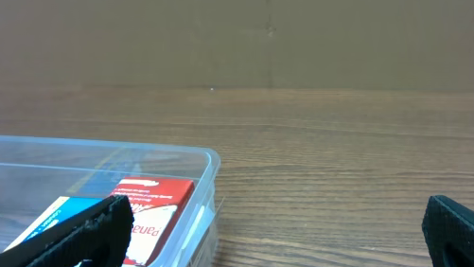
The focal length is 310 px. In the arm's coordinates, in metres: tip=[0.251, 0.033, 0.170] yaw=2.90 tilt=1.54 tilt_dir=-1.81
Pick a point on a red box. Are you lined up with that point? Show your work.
Red box: at (149, 205)
Where the gripper would land if lowered straight down: below the image
Error right in the image ≈ -0.106 m
Error up in the image ≈ 0.114 m
Image right, in the arm's axes = (cos(yaw), sin(yaw)) = (cos(2.90), sin(2.90)) = (-0.971, 0.239)
Image up, in the arm's axes = (-sin(yaw), cos(yaw)) = (-0.239, -0.971)
Move = error right * image right + error up * image up = -0.106 * (-0.971, 0.239) + 0.114 * (-0.239, -0.971) = (0.076, -0.136) m
Target = tip + move = (0.251, 0.033) + (0.076, -0.136) = (0.327, -0.103) m
Distance to move = sqrt(0.076^2 + (-0.136)^2) = 0.156 m
Lined up (within 0.02 m)? 0.156 >= 0.02, so no
